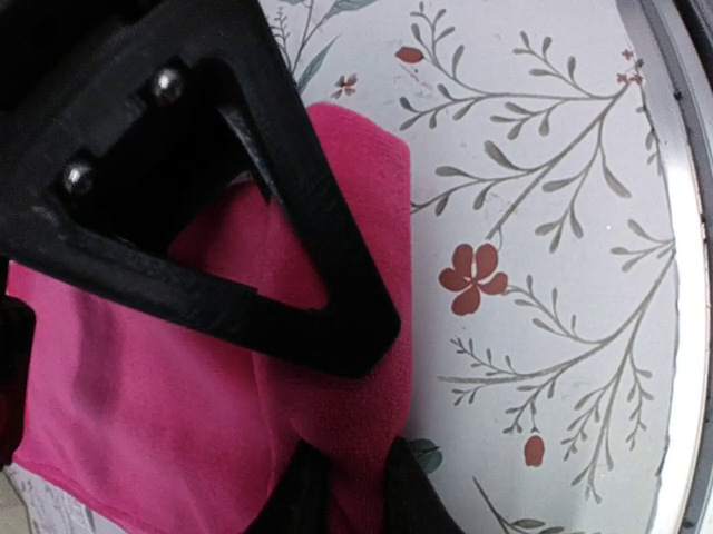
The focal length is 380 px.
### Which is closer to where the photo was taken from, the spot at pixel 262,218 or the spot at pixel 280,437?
spot at pixel 280,437

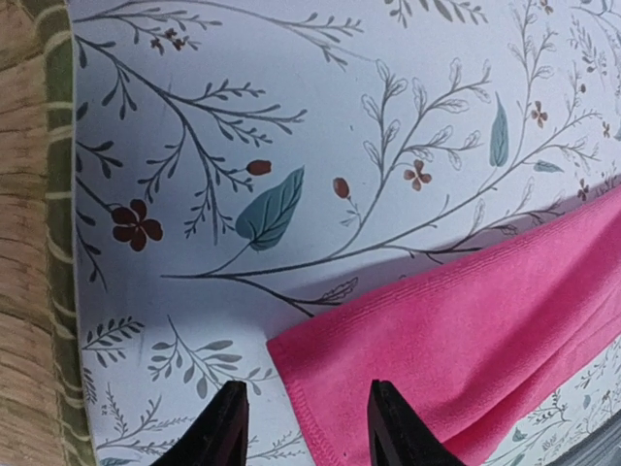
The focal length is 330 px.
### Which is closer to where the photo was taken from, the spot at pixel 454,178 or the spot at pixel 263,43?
spot at pixel 263,43

